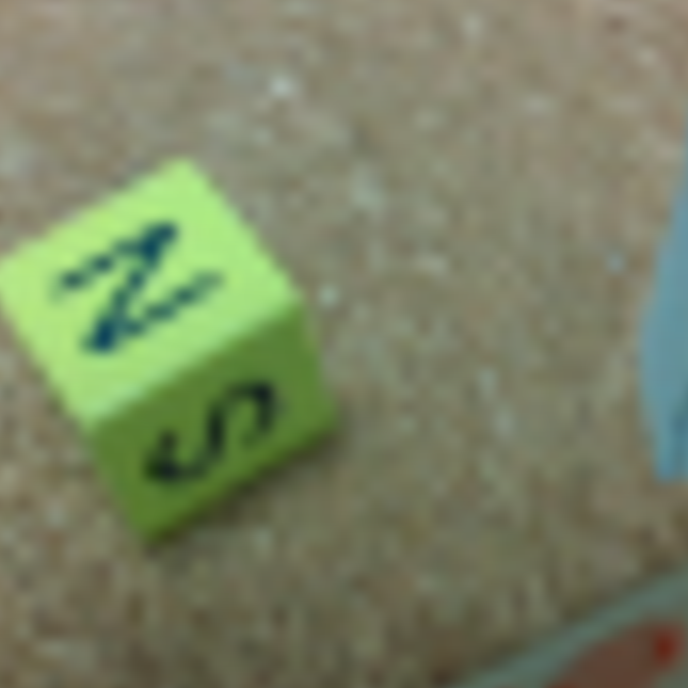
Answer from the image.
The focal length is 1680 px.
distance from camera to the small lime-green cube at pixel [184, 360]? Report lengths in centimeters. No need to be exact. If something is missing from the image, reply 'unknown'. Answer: 22 centimetres
